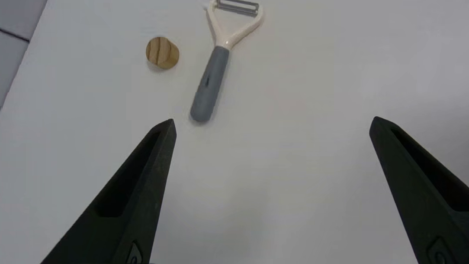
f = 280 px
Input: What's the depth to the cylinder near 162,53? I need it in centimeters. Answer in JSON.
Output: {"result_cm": 31.4}
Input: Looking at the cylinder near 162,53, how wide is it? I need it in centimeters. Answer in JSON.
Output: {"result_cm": 3.8}
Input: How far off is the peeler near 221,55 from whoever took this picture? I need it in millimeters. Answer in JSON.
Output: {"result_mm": 305}
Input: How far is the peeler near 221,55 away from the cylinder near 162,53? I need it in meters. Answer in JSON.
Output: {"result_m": 0.069}
